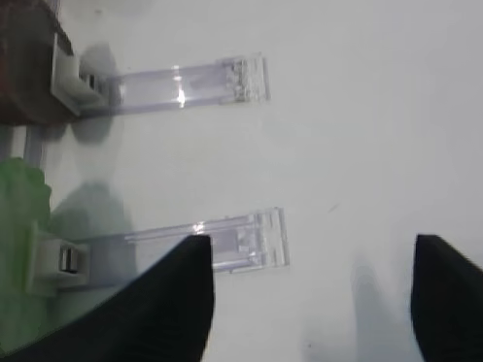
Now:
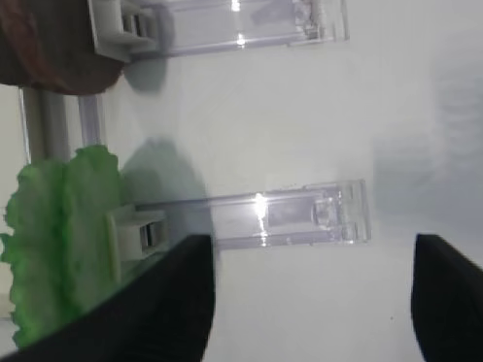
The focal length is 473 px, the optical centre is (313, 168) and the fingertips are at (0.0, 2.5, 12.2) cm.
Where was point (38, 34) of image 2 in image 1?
[6, 56]
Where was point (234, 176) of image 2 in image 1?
[162, 211]
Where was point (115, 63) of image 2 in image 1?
[65, 110]
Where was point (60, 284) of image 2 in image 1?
out of view
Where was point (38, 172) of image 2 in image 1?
out of view
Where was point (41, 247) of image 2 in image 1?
out of view
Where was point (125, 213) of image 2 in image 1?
[50, 234]
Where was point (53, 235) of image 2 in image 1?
out of view
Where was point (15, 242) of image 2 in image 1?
out of view
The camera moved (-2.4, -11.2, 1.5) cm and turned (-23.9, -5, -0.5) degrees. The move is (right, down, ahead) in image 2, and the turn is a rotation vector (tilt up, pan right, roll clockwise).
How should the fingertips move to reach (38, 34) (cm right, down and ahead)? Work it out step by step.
Match in image 1: (6, 56)
Lens distortion: small
Corrected for the turn = (6, 56) rotated by (23.9, 5, 0.5) degrees = (7, -179)
Disparity in y = -179 - 34 = -213 px
Pixels from centre = -179 - 168 = -347 px
Depth = (focal length * move down - pixels from centre * move ahead) / disparity = (473 * (-11.2) - (-347) * 1.5) / (-213) = (-5297.6 - (-520.5)) / (-213) = -4777.1 / (-213) = 22.4 cm
Right of the camera = (x - centre x) * depth / focal length = (38 - 313) * 22.4 / 473 = -13.0 cm
Down from the camera = (y - centre y) * depth / focal length = (34 - 168) * 22.4 / 473 = -6.3 cm
From the fingertips = (right, down, depth) - fingertips = (-13.0, -6.3, 22.4) - (0.0, 2.5, 12.2) = (-13.0, -8.8, 10.2) cm
Would closing now pinch that exact spot? no
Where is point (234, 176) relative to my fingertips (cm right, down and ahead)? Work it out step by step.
Match in image 1: (162, 211)
Lens distortion: small
Corrected for the turn = (162, 211) rotated by (23.9, 5, 0.5) degrees = (201, 8)
Disparity in y = 8 - 176 = -168 px
Pixels from centre = 8 - 168 = -160 px
Depth = (focal length * move down - pixels from centre * move ahead) / disparity = (473 * (-11.2) - (-160) * 1.5) / (-168) = (-5297.6 - (-240)) / (-168) = -5057.6 / (-168) = 30.1 cm
Right of the camera = (x - centre x) * depth / focal length = (234 - 313) * 30.1 / 473 = -5.0 cm
Down from the camera = (y - centre y) * depth / focal length = (176 - 168) * 30.1 / 473 = 0.5 cm
From the fingertips = (right, down, depth) - fingertips = (-5.0, 0.5, 30.1) - (0.0, 2.5, 12.2) = (-5.0, -2.0, 17.9) cm
Would closing now pinch that exact spot? no
